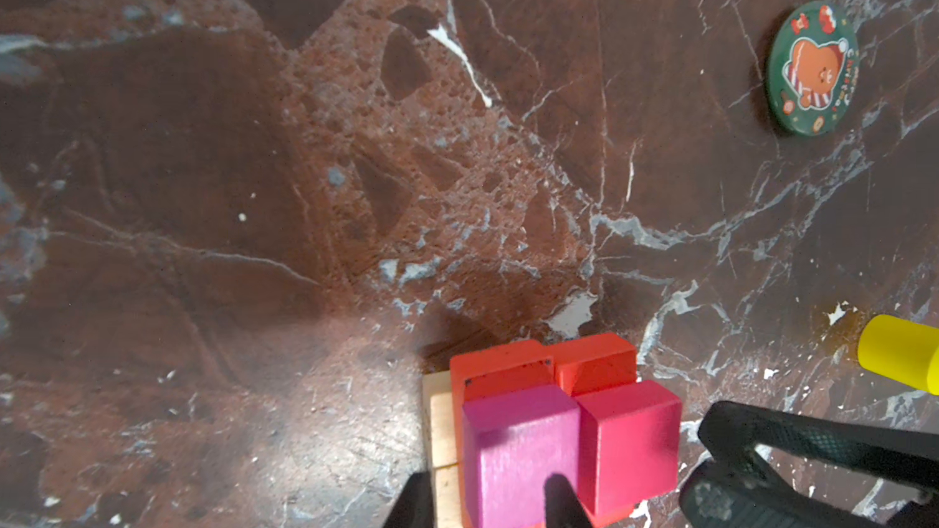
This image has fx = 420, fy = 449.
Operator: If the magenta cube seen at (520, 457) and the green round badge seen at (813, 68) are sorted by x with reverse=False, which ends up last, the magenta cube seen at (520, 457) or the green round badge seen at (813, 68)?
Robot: the green round badge
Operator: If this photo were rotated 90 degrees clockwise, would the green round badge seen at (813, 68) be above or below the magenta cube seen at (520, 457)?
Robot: below
